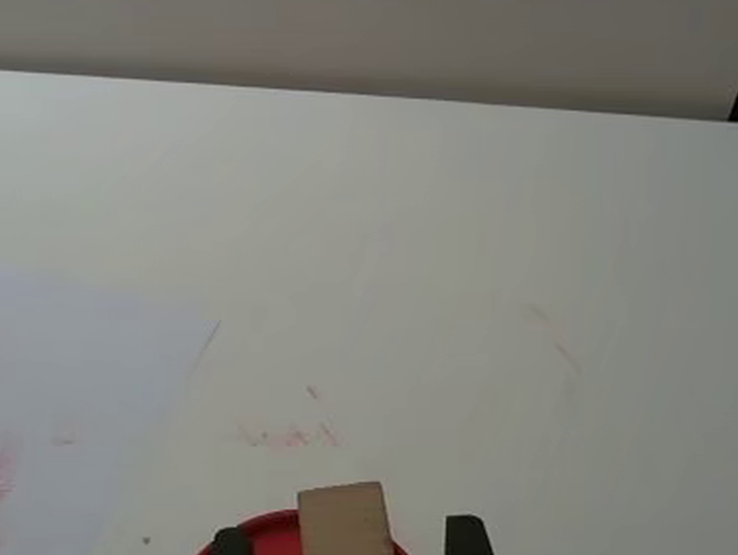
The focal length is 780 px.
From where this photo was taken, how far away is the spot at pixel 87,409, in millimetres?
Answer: approx. 231 millimetres
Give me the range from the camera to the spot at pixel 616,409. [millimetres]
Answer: approx. 229 millimetres
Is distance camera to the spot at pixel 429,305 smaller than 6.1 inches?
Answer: no
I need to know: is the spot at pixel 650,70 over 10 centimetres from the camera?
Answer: yes
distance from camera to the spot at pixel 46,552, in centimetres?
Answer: approx. 19 centimetres
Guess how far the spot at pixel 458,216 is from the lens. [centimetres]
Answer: approx. 29 centimetres
